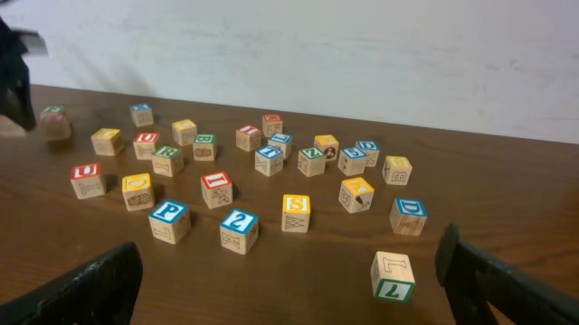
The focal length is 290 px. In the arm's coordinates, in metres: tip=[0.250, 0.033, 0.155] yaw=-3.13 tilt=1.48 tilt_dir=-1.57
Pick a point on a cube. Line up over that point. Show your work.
Cube: at (391, 271)
Spot straight below the gripper: below the image
Gap right in the image: about 0.097 m
Gap up in the image: about 0.111 m
Image right, in the arm's axes = (cos(yaw), sin(yaw)) = (cos(-3.13), sin(-3.13)) = (-1.000, -0.012)
Image up, in the arm's axes = (-sin(yaw), cos(yaw)) = (0.012, -1.000)
Move = gap right * image right + gap up * image up = 0.097 * (-1.000, -0.012) + 0.111 * (0.012, -1.000) = (-0.096, -0.112) m
New position = tip + move = (0.250, 0.033) + (-0.096, -0.112) = (0.154, -0.079) m
Length of the move = sqrt((-0.096)^2 + (-0.112)^2) = 0.148 m
Already lined up (within 0.02 m)? 0.148 >= 0.02, so no
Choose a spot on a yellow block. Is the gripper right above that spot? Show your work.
Yellow block: at (136, 181)
Spot straight below the gripper: below the image
Gap right in the image: about -0.171 m
Gap up in the image: about 0.218 m
Image right, in the arm's axes = (cos(yaw), sin(yaw)) = (cos(-3.13), sin(-3.13)) = (-1.000, -0.012)
Image up, in the arm's axes = (-sin(yaw), cos(yaw)) = (0.012, -1.000)
Move = gap right * image right + gap up * image up = -0.171 * (-1.000, -0.012) + 0.218 * (0.012, -1.000) = (0.174, -0.216) m
New position = tip + move = (0.250, 0.033) + (0.174, -0.216) = (0.424, -0.183) m
Length of the move = sqrt(0.174^2 + (-0.216)^2) = 0.277 m
Lined up (within 0.02 m)? 0.277 >= 0.02, so no
